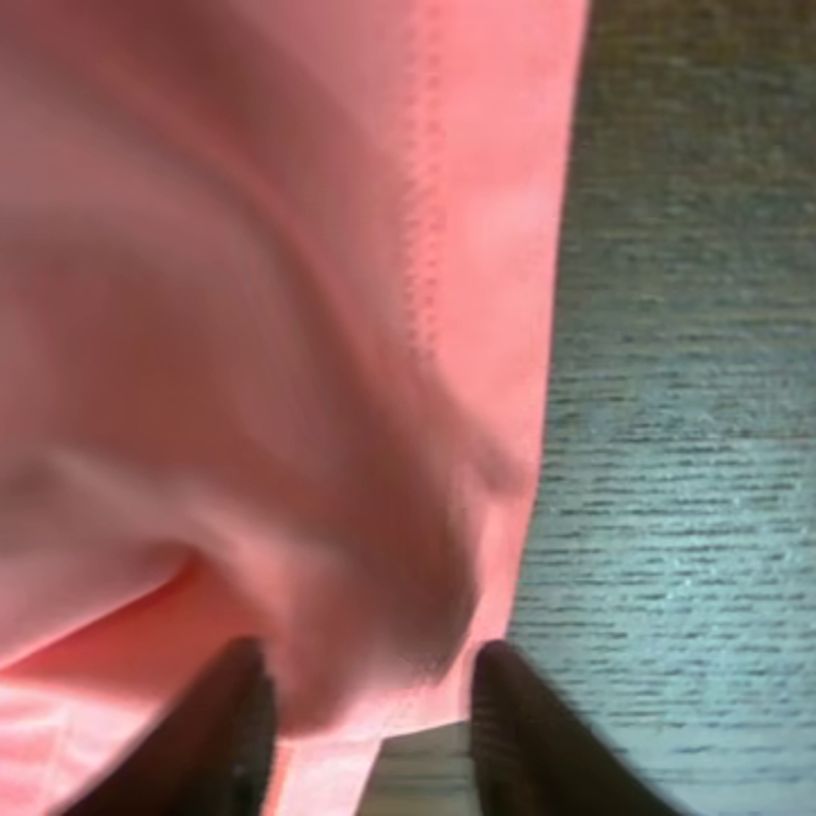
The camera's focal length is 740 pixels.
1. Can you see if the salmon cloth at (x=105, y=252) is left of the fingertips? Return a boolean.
True
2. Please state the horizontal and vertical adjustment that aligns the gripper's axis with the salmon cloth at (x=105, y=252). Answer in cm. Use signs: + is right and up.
[-3.3, 5.0]
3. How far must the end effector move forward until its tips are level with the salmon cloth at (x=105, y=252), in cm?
1.9
